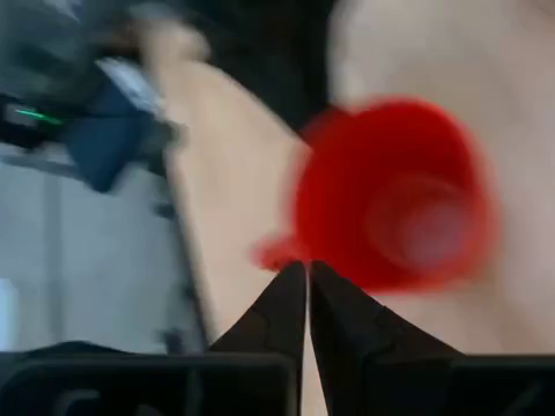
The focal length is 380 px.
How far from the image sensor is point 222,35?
163 mm

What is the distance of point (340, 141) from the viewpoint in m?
0.184

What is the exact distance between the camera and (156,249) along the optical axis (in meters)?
1.682

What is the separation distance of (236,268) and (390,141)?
0.178 metres

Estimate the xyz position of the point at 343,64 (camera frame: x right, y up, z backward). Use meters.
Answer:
(0.053, 0.115, -0.301)

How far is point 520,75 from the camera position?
0.223m

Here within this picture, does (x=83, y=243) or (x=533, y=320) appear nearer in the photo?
(x=533, y=320)

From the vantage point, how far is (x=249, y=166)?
0.337 metres

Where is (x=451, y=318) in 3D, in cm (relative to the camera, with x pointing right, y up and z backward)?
(10.0, -6.3, -21.4)

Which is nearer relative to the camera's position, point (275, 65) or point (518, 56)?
point (275, 65)

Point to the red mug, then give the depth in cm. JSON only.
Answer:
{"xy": [393, 198], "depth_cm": 23.0}

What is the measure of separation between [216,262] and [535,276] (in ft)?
0.764

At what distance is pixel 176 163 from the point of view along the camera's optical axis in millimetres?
399

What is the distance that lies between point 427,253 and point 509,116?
95mm

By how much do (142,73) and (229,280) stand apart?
296mm

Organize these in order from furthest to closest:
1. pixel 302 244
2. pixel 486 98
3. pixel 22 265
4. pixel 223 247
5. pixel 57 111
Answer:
pixel 22 265 > pixel 57 111 > pixel 223 247 > pixel 486 98 > pixel 302 244

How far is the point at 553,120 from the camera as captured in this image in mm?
208

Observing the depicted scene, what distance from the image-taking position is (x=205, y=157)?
0.373 m
